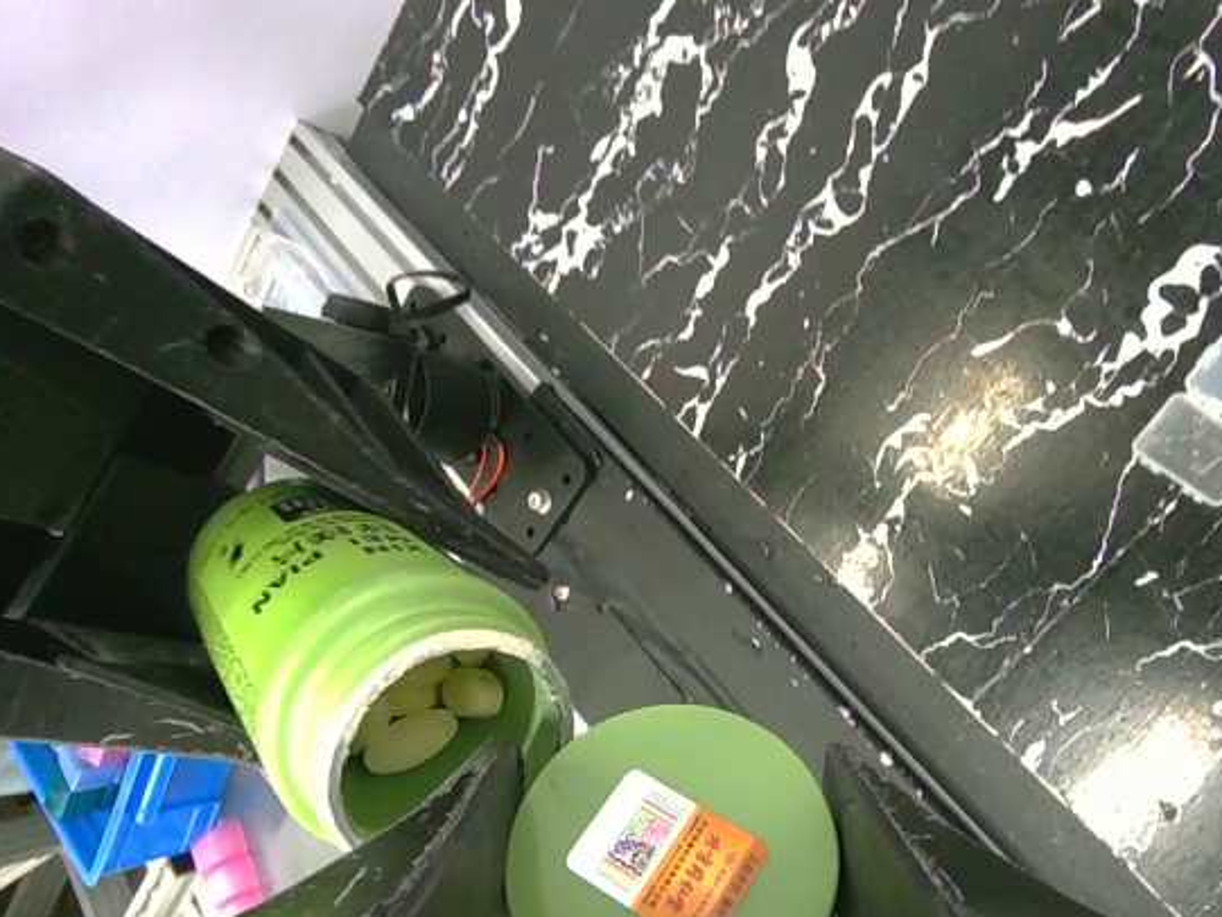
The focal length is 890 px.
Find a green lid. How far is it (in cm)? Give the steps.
Location: (611, 841)
Edges: (507, 883), (836, 883)
Apparent span = 836 - 507 = 329 px
Physical span ≈ 4.5 cm
Depth = focal length * physical span / apparent span = 890 * 4.5 / 329 = 12.2 cm
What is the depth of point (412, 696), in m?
0.153
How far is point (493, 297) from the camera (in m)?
0.533
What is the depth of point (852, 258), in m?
0.410
